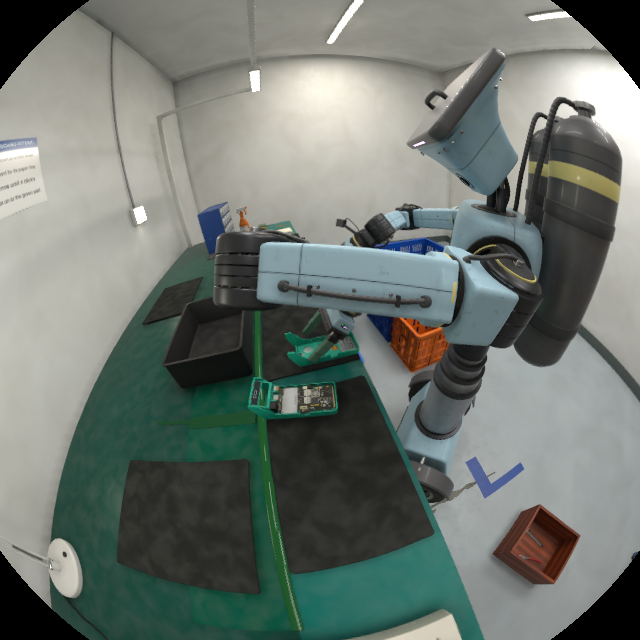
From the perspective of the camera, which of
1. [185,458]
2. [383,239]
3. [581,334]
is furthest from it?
[581,334]

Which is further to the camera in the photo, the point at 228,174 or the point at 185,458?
the point at 228,174

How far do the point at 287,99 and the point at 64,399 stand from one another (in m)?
3.048

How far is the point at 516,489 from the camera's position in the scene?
673 mm

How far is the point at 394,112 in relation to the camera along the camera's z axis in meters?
2.034

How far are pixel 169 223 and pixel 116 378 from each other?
1.486 m

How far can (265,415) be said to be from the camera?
456 millimetres

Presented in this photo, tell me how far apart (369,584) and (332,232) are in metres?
3.062

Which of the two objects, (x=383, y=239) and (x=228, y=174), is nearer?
(x=383, y=239)

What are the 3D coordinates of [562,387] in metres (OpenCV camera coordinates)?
(1.726, 0.481, 1.008)

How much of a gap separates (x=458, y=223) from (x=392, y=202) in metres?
2.879

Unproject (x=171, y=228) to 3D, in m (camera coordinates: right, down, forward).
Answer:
(-1.236, -0.761, 1.611)

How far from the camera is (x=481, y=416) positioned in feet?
3.510

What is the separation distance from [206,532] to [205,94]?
326.0 cm

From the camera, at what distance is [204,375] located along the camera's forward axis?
542 millimetres

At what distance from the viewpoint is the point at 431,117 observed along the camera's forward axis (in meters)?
0.259

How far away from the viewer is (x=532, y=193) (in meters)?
0.242

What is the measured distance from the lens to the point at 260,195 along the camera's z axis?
2.404 meters

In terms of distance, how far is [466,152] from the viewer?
0.251m

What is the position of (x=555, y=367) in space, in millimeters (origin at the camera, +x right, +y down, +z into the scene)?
(1797, 362, 1151)

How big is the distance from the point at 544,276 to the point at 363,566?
553 millimetres

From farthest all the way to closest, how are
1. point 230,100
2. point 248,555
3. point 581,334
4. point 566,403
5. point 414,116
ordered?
point 414,116 → point 230,100 → point 581,334 → point 566,403 → point 248,555

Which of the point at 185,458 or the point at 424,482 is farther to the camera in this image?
the point at 424,482
